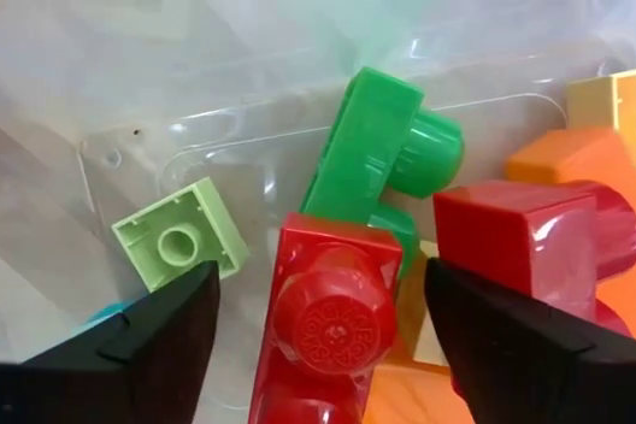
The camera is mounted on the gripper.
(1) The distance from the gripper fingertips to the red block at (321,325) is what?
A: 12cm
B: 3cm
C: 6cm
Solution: B: 3cm
